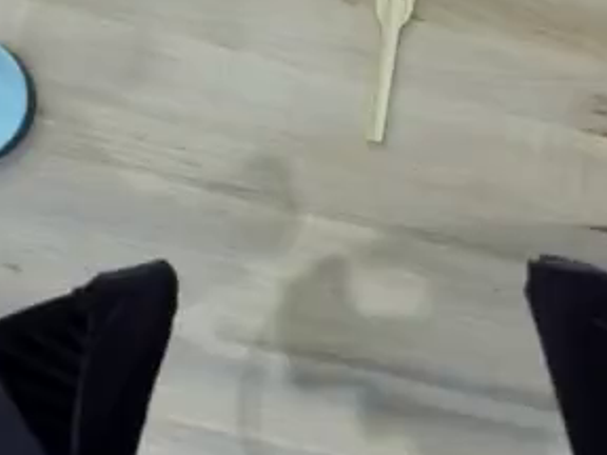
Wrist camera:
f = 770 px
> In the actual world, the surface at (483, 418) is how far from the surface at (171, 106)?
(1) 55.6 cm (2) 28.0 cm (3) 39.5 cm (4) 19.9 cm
2
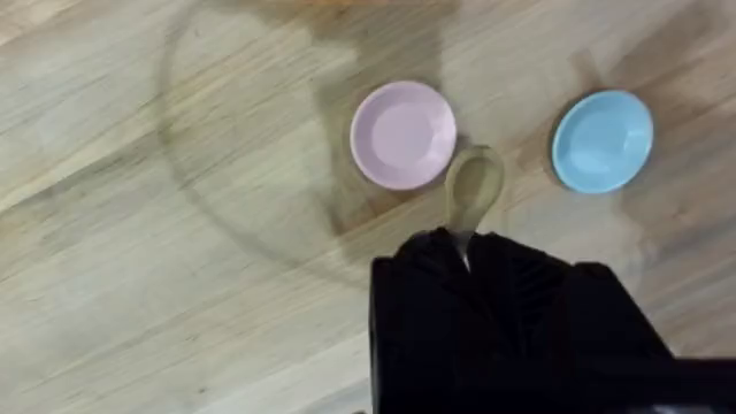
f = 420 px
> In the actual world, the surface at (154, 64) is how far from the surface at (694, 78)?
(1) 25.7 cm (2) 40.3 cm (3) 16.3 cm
2
